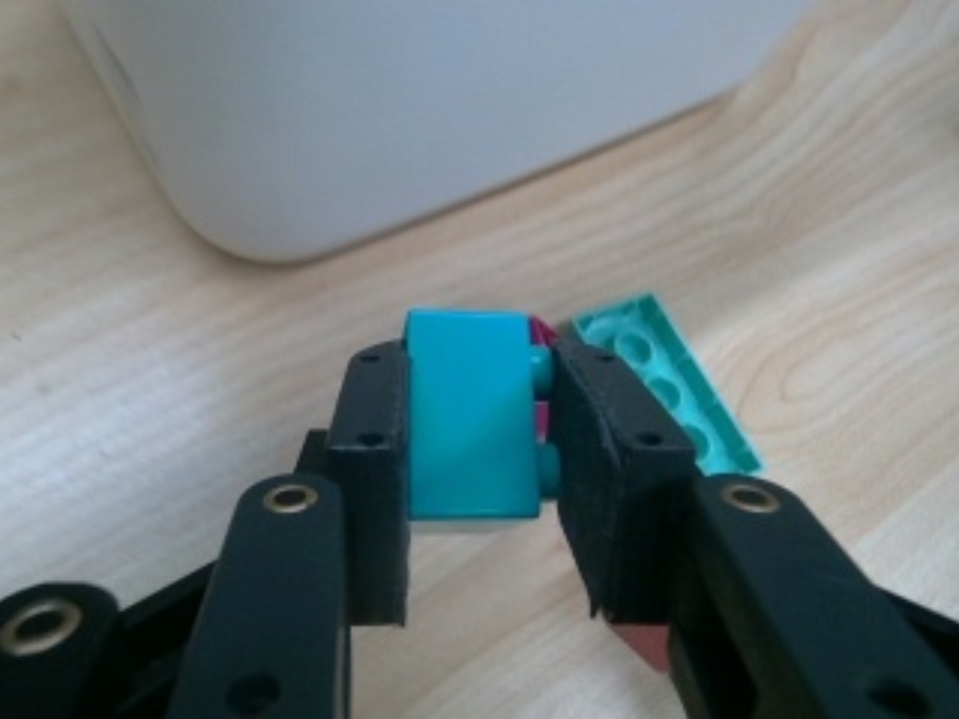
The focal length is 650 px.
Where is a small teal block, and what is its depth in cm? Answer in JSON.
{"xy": [630, 328], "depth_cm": 20.7}
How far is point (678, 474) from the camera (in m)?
0.076
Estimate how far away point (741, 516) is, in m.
0.067
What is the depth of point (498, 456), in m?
0.098
